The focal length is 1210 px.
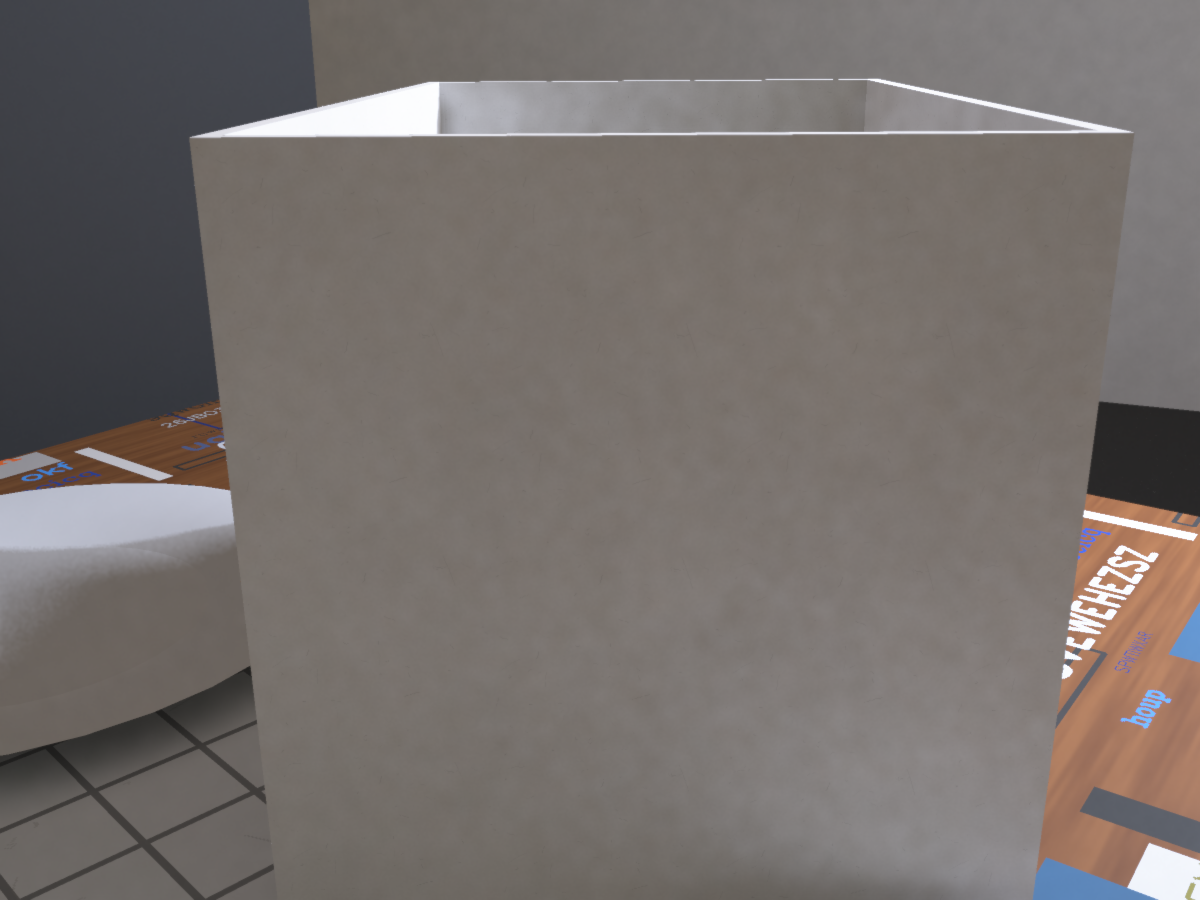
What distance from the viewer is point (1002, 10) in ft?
10.920

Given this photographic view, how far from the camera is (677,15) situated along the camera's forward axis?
368.4cm

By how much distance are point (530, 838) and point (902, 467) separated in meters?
0.136

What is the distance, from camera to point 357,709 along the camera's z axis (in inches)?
11.98

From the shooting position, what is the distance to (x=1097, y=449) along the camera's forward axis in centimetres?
313.8

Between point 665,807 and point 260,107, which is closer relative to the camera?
point 665,807

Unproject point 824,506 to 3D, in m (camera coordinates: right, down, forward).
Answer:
(0.052, 0.013, 0.282)

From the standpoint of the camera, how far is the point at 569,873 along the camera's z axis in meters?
0.318

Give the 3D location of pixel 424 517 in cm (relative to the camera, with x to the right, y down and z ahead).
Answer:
(-4.2, 1.6, 28.6)

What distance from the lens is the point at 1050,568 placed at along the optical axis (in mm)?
285

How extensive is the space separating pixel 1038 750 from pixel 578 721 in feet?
0.377

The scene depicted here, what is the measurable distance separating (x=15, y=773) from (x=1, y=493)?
304 mm

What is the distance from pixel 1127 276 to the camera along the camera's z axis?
11.187 ft

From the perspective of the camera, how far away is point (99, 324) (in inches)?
33.20

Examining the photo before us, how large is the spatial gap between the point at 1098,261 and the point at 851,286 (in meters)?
0.053

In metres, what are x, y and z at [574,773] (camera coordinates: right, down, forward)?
(-0.007, 0.083, 0.308)

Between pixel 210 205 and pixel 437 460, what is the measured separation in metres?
0.075

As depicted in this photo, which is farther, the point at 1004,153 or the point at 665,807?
the point at 665,807

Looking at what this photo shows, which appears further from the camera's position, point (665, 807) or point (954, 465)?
point (665, 807)

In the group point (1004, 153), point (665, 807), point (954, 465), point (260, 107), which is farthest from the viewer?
point (260, 107)

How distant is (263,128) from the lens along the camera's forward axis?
292 millimetres

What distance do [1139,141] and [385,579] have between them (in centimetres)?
347.9

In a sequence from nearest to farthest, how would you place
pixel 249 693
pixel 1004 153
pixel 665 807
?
1. pixel 1004 153
2. pixel 665 807
3. pixel 249 693
